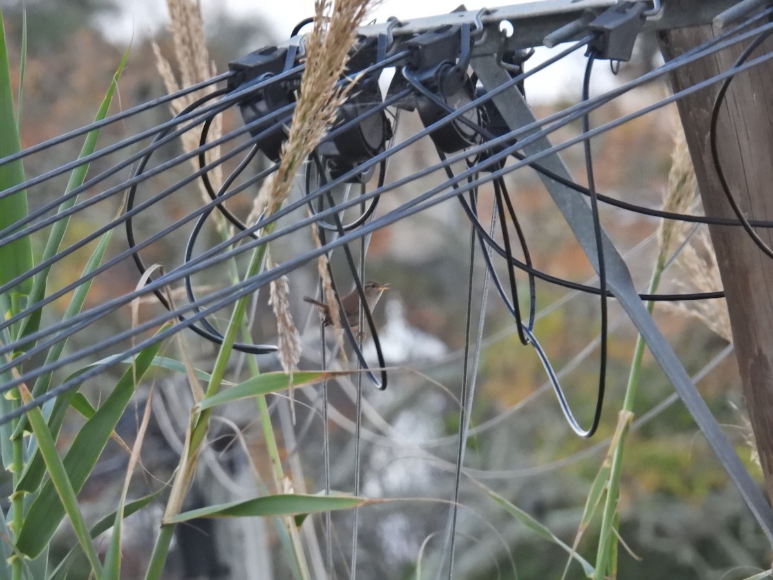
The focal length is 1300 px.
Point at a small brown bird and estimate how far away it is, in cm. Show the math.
Position in the image: (351, 304)
Endpoints: (321, 316), (386, 289)
Span in the image = sqrt((386 - 321)**2 + (316 - 289)**2) = 70 px
Actual span ~ 8.5 cm
Depth = focal length * actual span / span in the image = 1300 * 8.5 / 70 = 157.9 cm
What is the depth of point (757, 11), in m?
0.85
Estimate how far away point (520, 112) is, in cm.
89.0
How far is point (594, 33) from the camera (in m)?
0.84
